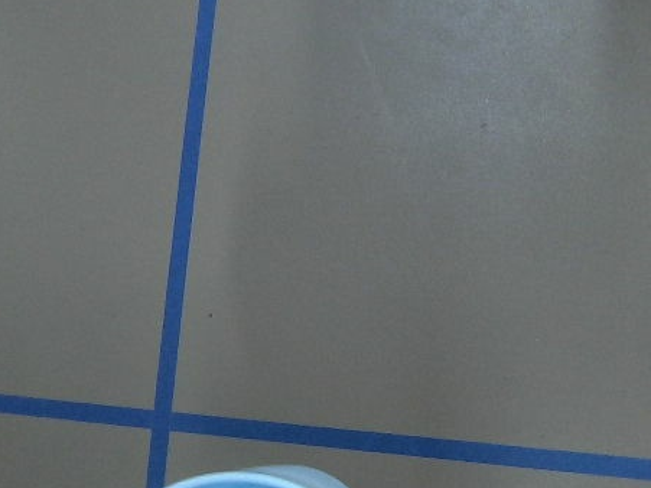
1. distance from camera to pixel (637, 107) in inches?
13.1
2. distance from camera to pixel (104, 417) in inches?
14.0
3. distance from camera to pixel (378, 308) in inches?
13.4
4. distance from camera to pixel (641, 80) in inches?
13.2
